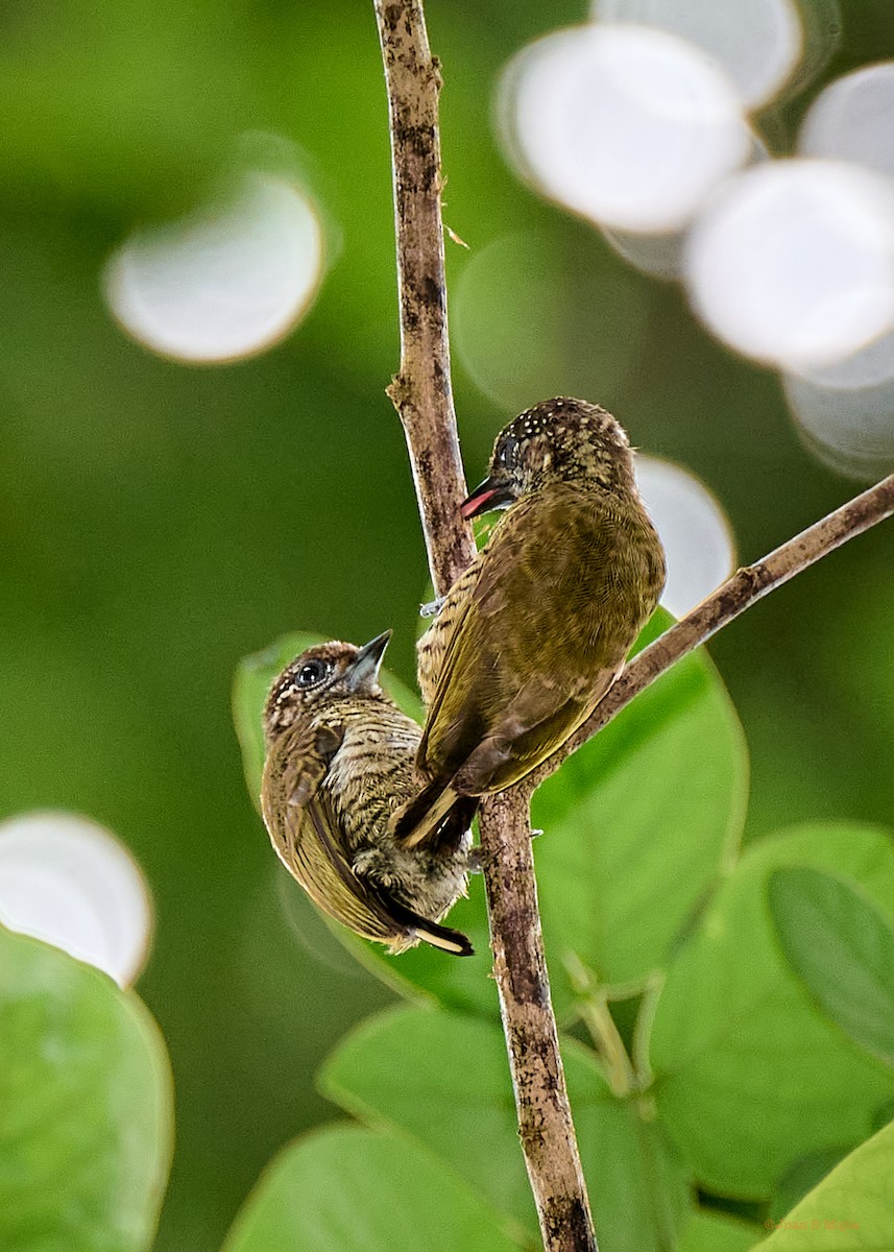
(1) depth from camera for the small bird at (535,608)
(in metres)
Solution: Looks like 0.313 m.
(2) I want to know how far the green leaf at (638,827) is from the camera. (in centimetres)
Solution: It's roughly 33.2 cm from the lens.
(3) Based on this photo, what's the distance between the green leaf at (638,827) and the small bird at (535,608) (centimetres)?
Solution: I get 4.6 cm.
